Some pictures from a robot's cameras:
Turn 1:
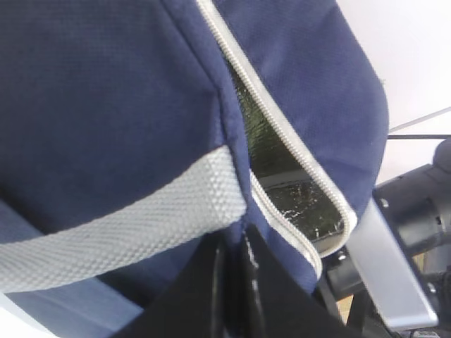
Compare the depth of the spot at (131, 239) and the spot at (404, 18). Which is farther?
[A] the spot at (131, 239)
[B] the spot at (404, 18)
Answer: [B] the spot at (404, 18)
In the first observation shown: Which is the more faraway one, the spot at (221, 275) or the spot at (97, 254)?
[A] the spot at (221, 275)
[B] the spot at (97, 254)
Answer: [B] the spot at (97, 254)
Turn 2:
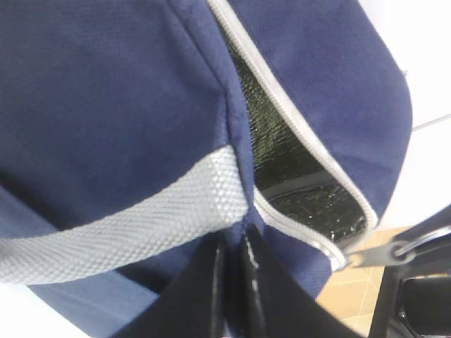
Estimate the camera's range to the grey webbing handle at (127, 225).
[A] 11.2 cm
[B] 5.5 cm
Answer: [A] 11.2 cm
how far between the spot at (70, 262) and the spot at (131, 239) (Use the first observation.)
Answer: 2.2 cm
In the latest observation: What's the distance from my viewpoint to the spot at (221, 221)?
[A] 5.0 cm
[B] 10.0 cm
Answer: [B] 10.0 cm
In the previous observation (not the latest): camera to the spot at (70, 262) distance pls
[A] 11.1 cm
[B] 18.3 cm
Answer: [A] 11.1 cm
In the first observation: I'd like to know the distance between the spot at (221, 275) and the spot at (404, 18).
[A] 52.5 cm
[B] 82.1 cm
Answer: [B] 82.1 cm
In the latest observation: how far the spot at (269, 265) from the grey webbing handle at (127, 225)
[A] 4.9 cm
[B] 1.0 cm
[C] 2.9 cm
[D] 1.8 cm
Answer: [A] 4.9 cm
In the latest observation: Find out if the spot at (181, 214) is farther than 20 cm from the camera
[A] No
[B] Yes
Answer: [A] No
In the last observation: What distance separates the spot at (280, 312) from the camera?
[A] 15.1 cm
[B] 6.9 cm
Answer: [B] 6.9 cm
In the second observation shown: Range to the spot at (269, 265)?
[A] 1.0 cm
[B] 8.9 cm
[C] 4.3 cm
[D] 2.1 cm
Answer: [B] 8.9 cm
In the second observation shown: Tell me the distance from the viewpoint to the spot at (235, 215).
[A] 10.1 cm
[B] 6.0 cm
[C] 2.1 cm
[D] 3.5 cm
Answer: [A] 10.1 cm
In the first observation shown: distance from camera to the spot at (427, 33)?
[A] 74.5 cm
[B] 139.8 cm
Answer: [A] 74.5 cm
